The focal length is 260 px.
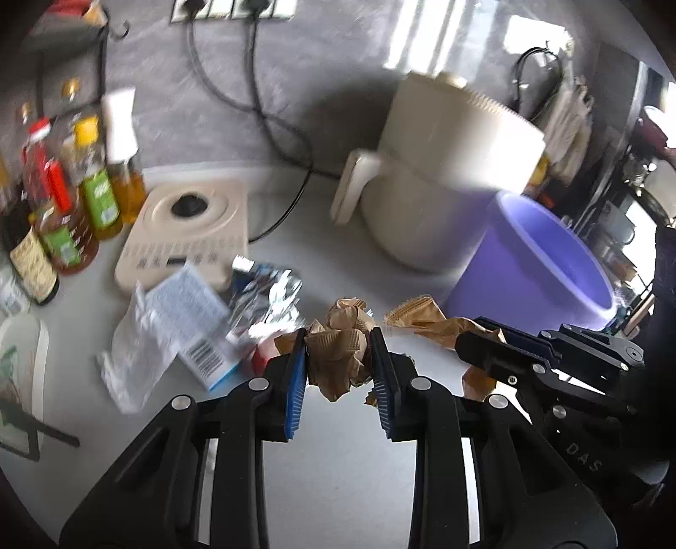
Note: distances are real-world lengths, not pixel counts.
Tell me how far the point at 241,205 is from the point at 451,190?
282 millimetres

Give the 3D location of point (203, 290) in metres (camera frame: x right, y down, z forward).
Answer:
(-0.124, 0.018, 0.219)

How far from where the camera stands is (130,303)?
17.9cm

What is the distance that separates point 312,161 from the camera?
0.43 m

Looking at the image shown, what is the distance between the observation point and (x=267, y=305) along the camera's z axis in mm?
238

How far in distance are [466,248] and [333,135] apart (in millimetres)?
285

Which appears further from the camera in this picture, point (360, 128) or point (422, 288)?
point (360, 128)

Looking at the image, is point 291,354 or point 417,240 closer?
point 291,354

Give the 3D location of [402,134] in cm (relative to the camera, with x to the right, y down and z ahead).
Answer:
(8.3, -17.5, 29.0)

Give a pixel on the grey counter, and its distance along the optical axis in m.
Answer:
[338,465], 0.175 m

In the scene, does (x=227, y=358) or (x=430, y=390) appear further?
(x=227, y=358)

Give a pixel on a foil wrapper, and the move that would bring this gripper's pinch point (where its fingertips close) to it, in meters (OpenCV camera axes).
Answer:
(271, 296), offset (-0.062, -0.011, 0.109)

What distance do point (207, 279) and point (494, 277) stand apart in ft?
0.95

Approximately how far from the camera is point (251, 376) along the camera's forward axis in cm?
21.6

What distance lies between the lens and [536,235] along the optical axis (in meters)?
0.28

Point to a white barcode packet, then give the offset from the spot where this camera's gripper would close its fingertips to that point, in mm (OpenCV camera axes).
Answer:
(190, 321), offset (-128, 9, 68)

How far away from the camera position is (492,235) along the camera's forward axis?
22.5cm

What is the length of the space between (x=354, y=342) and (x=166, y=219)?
32.4cm

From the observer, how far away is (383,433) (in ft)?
0.66

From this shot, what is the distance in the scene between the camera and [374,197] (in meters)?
0.37
